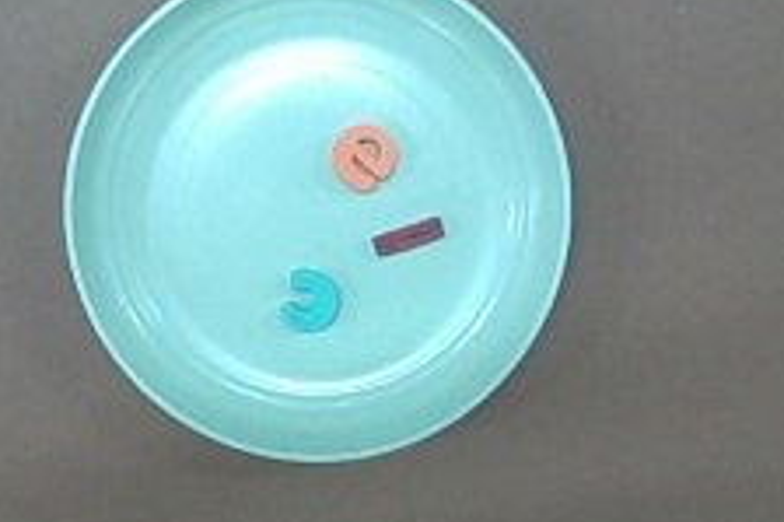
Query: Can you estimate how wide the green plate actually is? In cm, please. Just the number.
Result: 19.8
